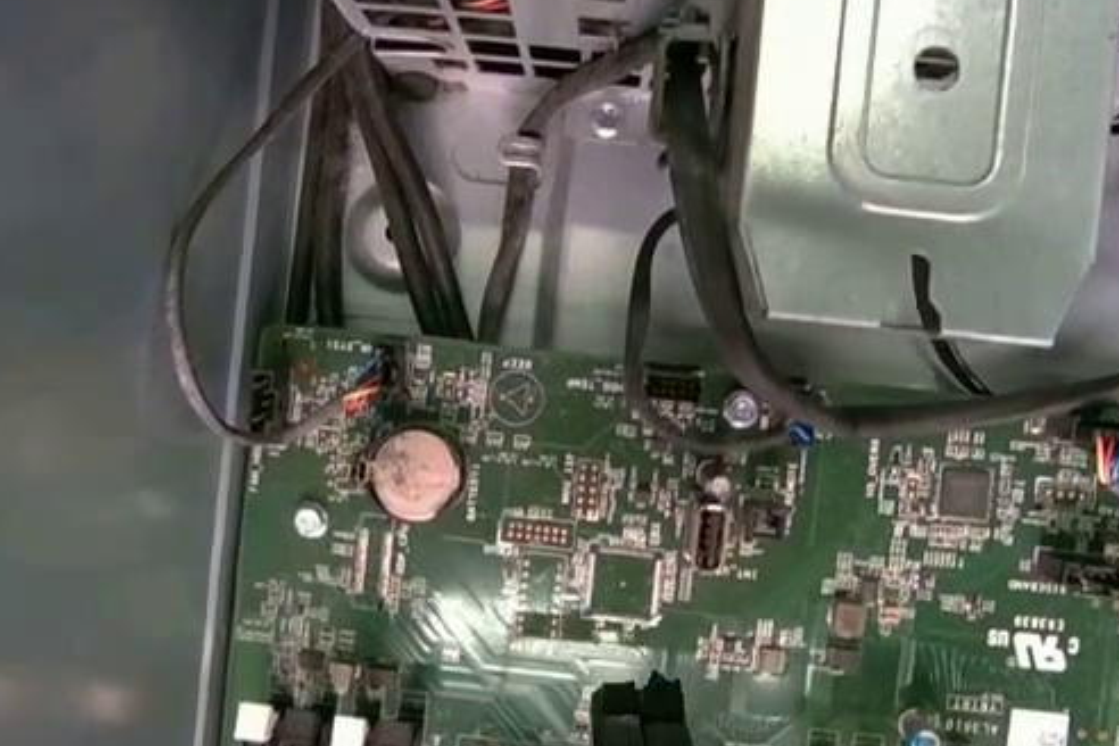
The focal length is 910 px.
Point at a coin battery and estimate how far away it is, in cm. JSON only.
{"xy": [415, 467], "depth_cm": 19.9}
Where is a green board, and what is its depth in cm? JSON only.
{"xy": [799, 578], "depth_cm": 20.3}
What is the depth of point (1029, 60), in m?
0.120
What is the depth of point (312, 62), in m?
0.203
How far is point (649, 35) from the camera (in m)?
0.166
